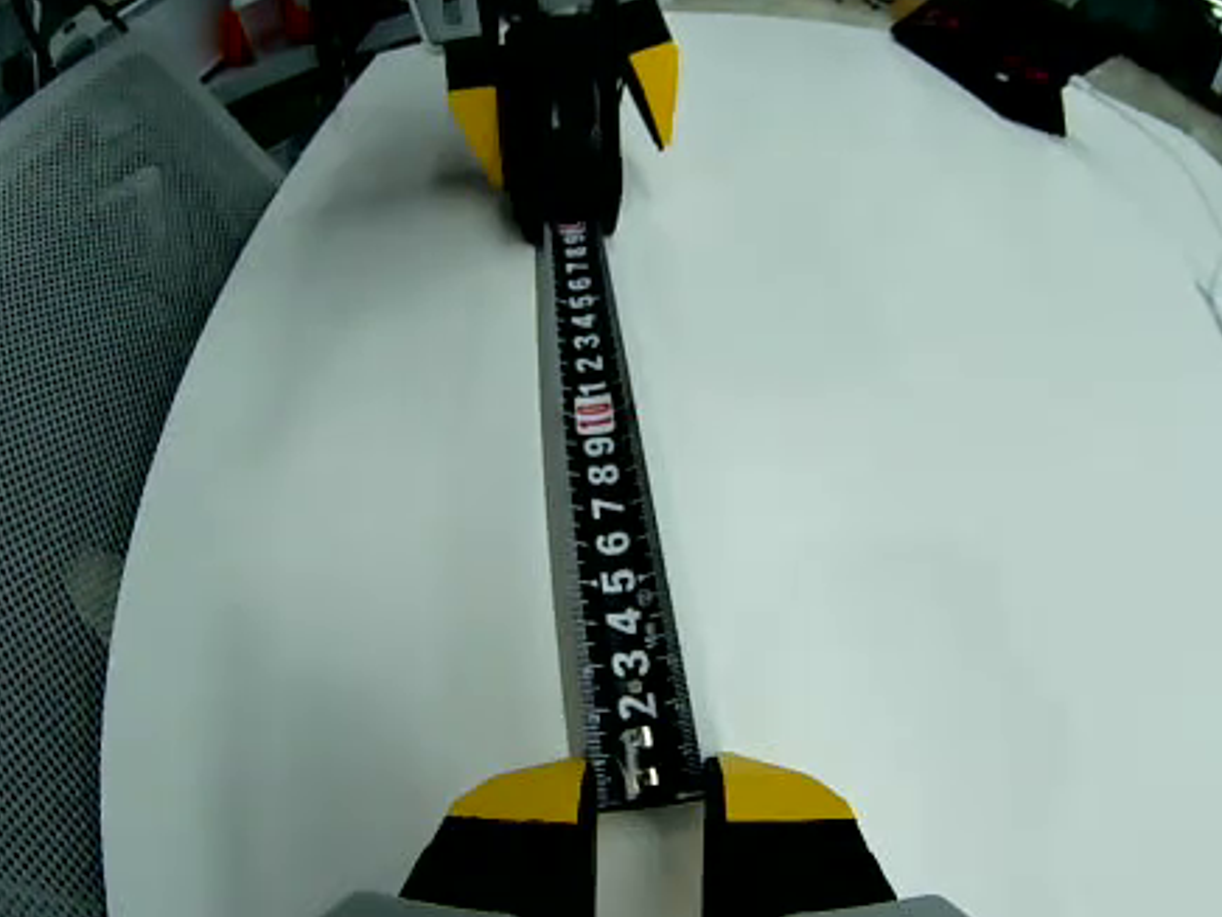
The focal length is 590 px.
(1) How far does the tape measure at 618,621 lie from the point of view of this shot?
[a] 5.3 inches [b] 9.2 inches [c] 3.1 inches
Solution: a
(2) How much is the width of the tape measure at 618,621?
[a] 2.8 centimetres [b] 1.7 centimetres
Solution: a
